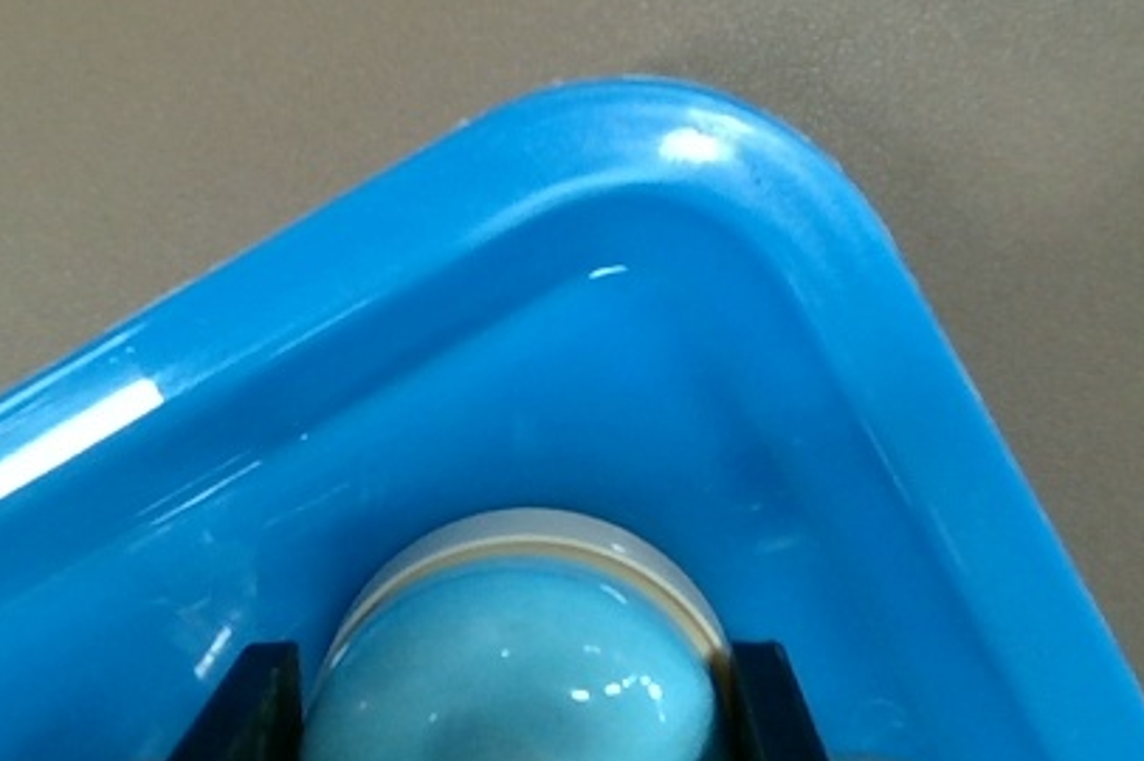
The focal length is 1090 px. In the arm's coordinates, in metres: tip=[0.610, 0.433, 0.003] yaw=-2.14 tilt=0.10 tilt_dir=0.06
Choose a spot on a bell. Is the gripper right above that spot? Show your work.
Bell: at (508, 734)
Going straight down, the gripper lands at: (512, 686)
Error right in the picture ≈ 0.004 m
Error up in the picture ≈ 0.010 m (as if seen from straight overhead; perspective puts the point's pixel below the landing spot)
Picture right, in the arm's axes = (cos(yaw), sin(yaw)) = (cos(-2.14), sin(-2.14)) = (-0.539, -0.842)
Picture up, in the arm's axes = (-sin(yaw), cos(yaw)) = (0.842, -0.539)
Move = error right × picture right + error up × picture up = 0.004 × (-0.539, -0.842) + 0.010 × (0.842, -0.539) = (0.006, -0.009) m
Goal = tip + move = (0.610, 0.433) + (0.006, -0.009) = (0.616, 0.424) m
Distance to move = √(0.006² + (-0.009)²) = 0.011 m
Lined up (within 0.02 m)? 0.011 < 0.02, so yes
